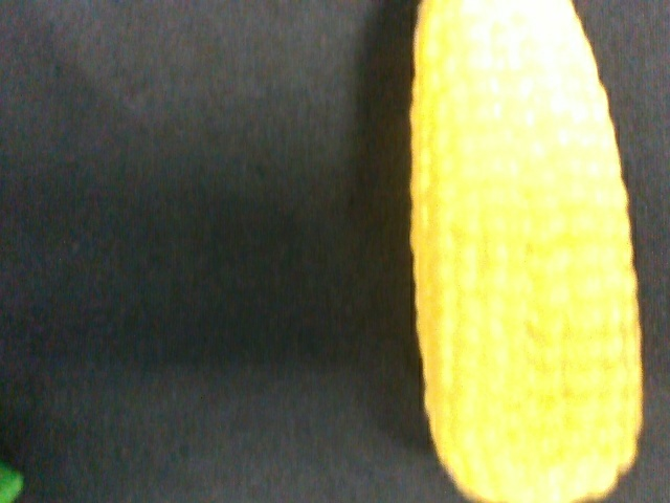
The estimated depth of the spot at (310, 184) from the camera is 12.5cm.
The spot at (311, 30) sits 12.5cm from the camera.
The camera's distance to the spot at (514, 458) comes out to 9.7cm.
